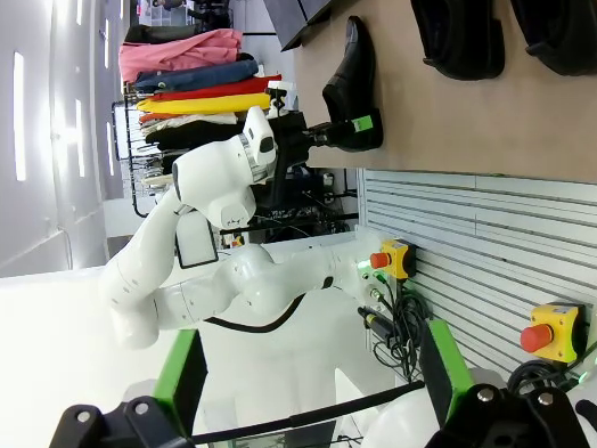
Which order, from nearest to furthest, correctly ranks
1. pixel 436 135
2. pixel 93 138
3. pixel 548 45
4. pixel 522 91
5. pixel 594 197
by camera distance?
pixel 548 45, pixel 522 91, pixel 594 197, pixel 436 135, pixel 93 138

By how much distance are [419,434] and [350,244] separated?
77.8 centimetres

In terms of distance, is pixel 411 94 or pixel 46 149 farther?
pixel 46 149

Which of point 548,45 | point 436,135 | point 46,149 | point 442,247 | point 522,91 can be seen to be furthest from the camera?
point 46,149

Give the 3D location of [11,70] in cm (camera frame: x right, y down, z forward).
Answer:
(-269.1, -141.8, 302.3)

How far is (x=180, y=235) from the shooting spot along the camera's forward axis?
4.308 feet

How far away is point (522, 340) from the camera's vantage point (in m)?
0.52

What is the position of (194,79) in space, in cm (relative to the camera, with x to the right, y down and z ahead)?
(-55.3, -76.0, 204.5)

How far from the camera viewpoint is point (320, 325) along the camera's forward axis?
5.098 feet

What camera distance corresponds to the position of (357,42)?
73.1 cm

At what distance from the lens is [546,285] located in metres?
0.58

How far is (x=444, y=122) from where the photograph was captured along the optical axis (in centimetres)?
58.4

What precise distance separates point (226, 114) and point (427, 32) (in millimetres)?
1789

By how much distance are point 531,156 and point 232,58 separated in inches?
80.59

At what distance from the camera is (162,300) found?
0.96 metres

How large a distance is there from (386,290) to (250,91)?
149.3 cm

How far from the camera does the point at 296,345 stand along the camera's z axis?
1.54 m

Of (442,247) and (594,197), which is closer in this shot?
(594,197)

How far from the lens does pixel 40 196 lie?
3.58 meters

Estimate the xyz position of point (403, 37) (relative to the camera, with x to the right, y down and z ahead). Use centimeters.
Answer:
(17.9, -31.8, 63.9)

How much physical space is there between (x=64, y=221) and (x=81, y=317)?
331.6cm

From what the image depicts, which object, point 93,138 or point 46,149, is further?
point 93,138

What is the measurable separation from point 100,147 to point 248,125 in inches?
206.30
